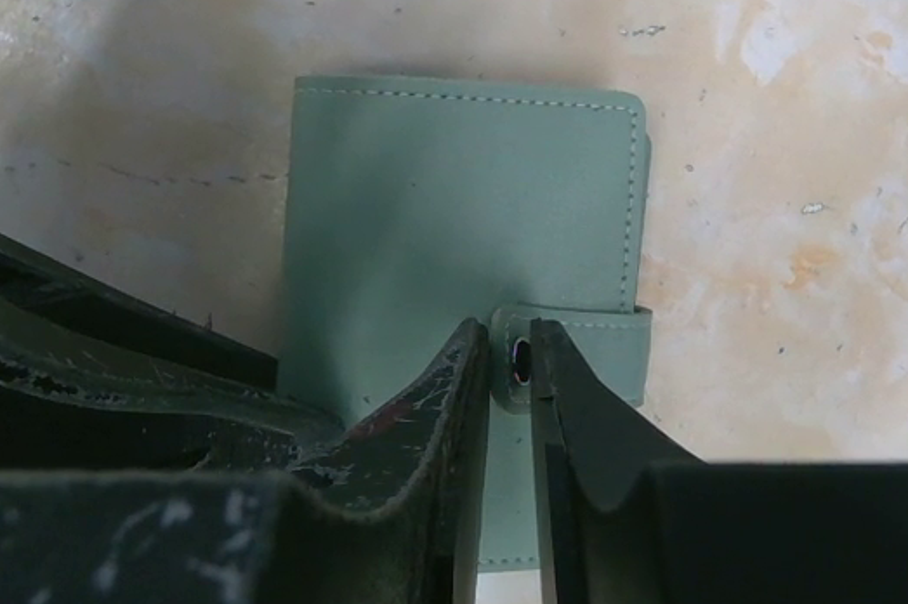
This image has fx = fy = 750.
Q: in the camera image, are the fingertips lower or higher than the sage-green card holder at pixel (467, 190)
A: In the camera image, the fingertips appear lower than the sage-green card holder at pixel (467, 190).
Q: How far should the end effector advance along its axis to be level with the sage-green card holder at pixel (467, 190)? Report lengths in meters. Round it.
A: Still 0.02 meters.
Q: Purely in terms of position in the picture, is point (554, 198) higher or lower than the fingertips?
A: Point (554, 198) is higher in the picture.
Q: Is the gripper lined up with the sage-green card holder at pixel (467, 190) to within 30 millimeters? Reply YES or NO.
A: YES
